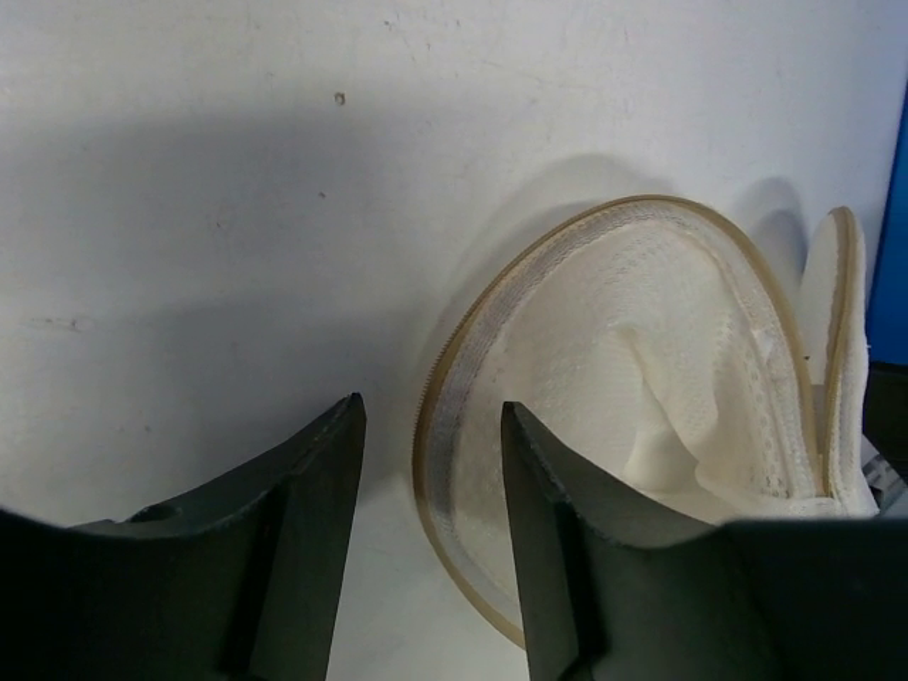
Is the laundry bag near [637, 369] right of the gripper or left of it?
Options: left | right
right

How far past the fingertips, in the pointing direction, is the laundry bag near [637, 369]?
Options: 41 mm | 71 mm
41 mm

